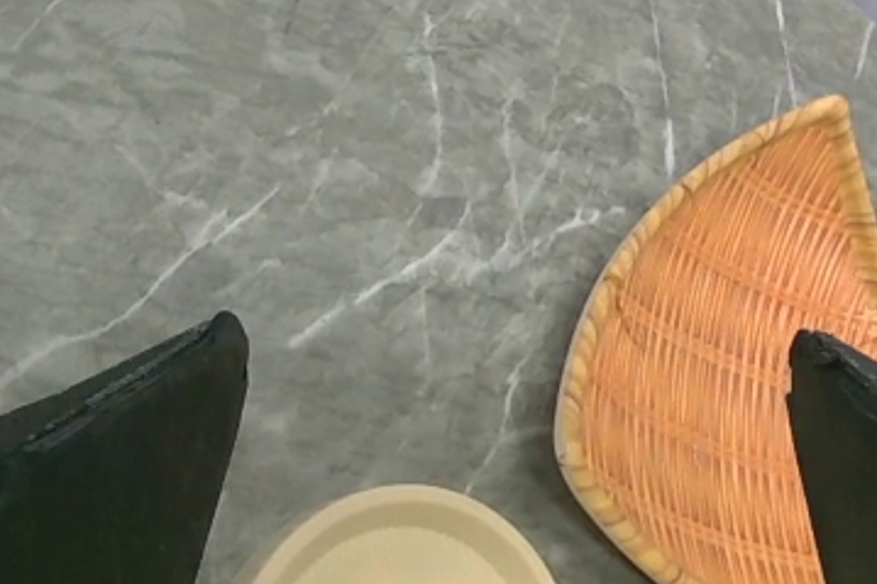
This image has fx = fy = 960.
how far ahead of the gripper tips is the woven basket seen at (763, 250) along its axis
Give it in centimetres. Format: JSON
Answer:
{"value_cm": 18.4}
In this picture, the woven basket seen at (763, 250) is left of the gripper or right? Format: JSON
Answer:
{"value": "right"}
